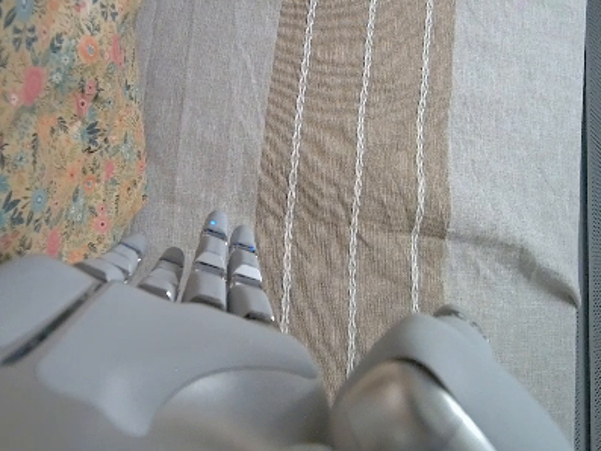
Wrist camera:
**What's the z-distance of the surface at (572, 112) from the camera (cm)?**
70.5 cm

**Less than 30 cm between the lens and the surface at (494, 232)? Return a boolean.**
False

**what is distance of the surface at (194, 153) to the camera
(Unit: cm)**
50.1 cm

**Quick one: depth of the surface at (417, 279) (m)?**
0.580 m

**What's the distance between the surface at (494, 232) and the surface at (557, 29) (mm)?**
413 mm

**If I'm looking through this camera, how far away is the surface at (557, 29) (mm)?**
719 mm

